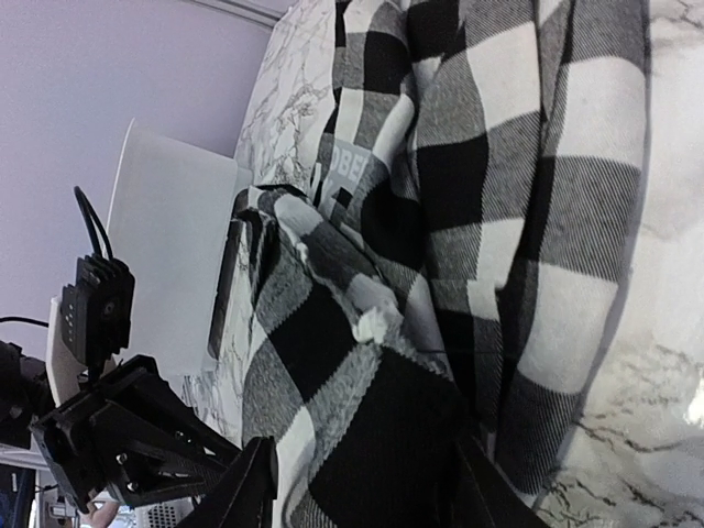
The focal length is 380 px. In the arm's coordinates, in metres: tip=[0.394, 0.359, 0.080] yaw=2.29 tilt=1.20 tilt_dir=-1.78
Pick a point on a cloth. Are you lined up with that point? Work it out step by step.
Cloth: pixel (480, 164)
Spot straight below the gripper: (347, 453)
Error right in the picture ~ 0.022 m
Error up in the picture ~ 0.100 m
Picture right, in the arm's axes = (cos(yaw), sin(yaw)) = (cos(2.29), sin(2.29)) = (-0.659, 0.752)
Picture up, in the arm's axes = (-sin(yaw), cos(yaw)) = (-0.752, -0.659)
Move = error right * picture right + error up * picture up = 0.022 * (-0.659, 0.752) + 0.100 * (-0.752, -0.659) = (-0.090, -0.049) m
Goal = tip + move = (0.394, 0.359) + (-0.090, -0.049) = (0.304, 0.310) m
Length of the move = sqrt((-0.090)**2 + (-0.049)**2) = 0.102 m
Lined up (within 0.02 m)? 0.102 >= 0.02, so no
